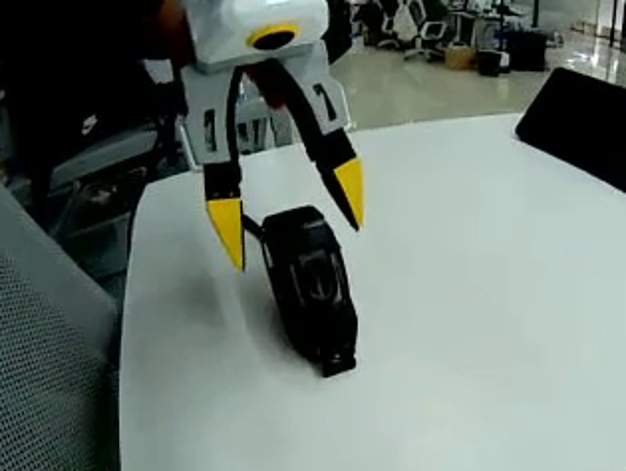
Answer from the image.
| point (x=456, y=58) distance to camera (mm) | 4280 |
| the tape measure @ (x=309, y=285) depth (from camera) (mm) | 255 |
| point (x=316, y=442)/point (x=557, y=6) closer to camera | point (x=316, y=442) |
| z offset point (x=356, y=80) from point (x=148, y=128) (mm) | 2964 |
| 3D dist point (x=148, y=128) to the tape measure @ (x=309, y=285) (mm) | 936 |
| point (x=426, y=259)–point (x=456, y=58) distance (mm) | 4658 |
| lens-to-point (x=233, y=273) distance (mm) | 379 |
